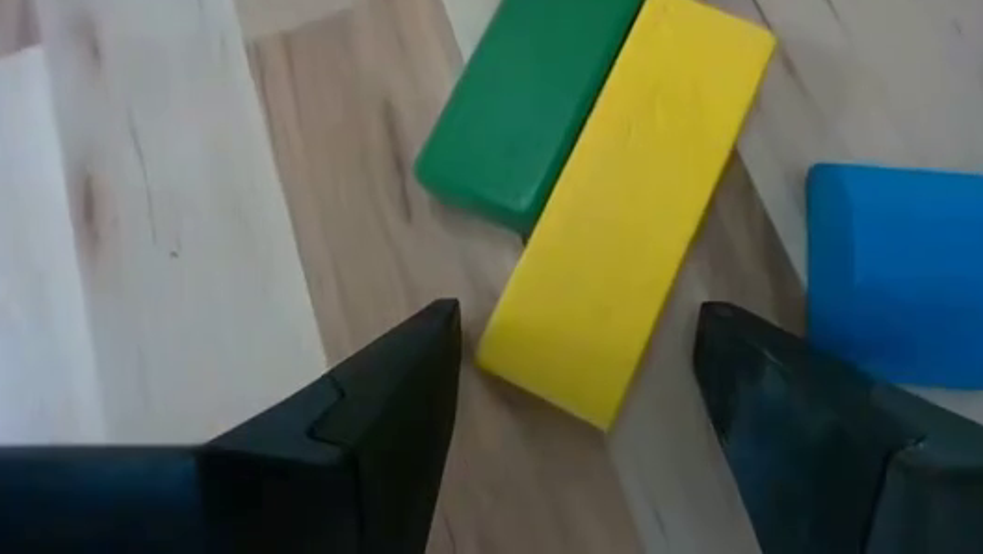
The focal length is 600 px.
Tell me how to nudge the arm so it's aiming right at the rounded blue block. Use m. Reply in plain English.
Go 0.048 m to the right and 0.019 m up.
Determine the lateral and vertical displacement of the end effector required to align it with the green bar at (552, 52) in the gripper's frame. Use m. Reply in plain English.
The alignment correction needed for the green bar at (552, 52) in the end effector's frame is 0.007 m to the left and 0.048 m up.
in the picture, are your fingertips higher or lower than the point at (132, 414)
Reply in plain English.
The fingertips are higher in the picture.
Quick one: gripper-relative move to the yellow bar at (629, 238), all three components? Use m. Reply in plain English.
About 0.005 m to the right, 0.021 m up and 0.009 m back.
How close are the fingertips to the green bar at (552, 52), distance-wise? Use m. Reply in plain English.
Approximately 0.050 m.
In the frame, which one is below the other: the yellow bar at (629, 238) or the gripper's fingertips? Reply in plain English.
In the frame, the gripper's fingertips are below the yellow bar at (629, 238).
